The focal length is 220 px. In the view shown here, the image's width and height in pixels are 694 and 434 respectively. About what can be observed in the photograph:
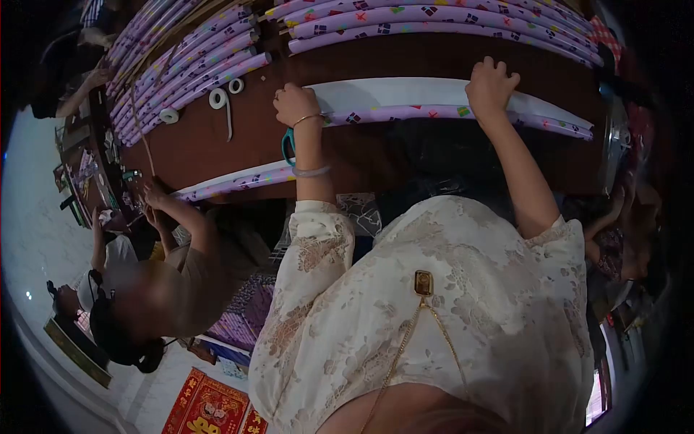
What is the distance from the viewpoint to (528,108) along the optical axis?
0.911 feet

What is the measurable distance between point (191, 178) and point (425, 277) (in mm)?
680

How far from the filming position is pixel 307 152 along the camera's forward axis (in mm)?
340

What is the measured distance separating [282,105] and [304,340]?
14.50 inches

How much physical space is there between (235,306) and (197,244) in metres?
0.778

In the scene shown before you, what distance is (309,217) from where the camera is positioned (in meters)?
0.341

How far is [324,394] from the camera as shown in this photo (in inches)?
5.59

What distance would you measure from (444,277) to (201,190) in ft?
2.125

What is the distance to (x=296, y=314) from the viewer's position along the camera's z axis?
220 millimetres

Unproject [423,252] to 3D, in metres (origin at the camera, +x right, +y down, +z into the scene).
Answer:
(0.085, 0.032, 0.215)

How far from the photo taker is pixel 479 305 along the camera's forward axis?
0.531 feet

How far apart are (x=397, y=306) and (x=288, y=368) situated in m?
0.115

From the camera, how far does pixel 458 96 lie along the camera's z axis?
1.036 ft

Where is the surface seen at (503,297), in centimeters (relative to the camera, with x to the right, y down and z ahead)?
(14.3, 6.7, 14.6)

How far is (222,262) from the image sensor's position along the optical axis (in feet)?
1.984

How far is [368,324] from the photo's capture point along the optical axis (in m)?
0.174

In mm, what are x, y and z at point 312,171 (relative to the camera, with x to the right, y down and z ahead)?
(-45, -79, 347)
